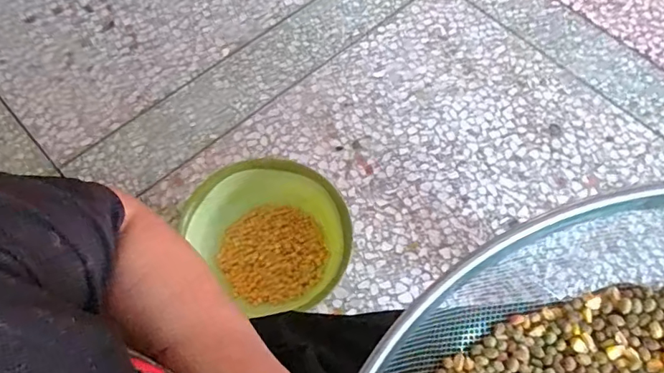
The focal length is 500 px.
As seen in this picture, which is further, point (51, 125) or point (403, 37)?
point (403, 37)

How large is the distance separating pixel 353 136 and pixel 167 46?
17.21 inches

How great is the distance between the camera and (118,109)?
3.179ft

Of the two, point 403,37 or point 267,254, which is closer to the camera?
point 267,254

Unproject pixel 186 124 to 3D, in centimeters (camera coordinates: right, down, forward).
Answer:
(-27.9, -11.8, 95.8)

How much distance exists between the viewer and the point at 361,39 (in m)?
1.060

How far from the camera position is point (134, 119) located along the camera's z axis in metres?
0.957

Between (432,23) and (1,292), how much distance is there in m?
1.025

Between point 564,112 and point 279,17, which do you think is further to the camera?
point 279,17

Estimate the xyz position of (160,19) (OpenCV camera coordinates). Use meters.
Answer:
(-0.369, -0.359, 1.075)

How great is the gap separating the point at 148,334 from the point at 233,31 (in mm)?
865

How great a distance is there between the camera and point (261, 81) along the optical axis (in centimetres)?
100.8

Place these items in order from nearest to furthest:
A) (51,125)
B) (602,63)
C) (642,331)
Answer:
(642,331), (51,125), (602,63)

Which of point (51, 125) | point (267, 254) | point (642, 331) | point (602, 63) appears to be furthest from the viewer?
point (602, 63)

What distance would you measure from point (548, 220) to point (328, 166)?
614 mm

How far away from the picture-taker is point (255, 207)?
0.855 m

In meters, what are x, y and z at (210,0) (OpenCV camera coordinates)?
(-0.264, -0.404, 1.087)

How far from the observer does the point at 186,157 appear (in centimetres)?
92.5

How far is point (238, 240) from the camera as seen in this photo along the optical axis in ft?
2.775

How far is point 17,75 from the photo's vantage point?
98.5 centimetres

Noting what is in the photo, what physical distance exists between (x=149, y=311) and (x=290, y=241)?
0.523 metres

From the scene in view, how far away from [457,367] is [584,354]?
3.56 inches

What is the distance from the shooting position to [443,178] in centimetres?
92.2
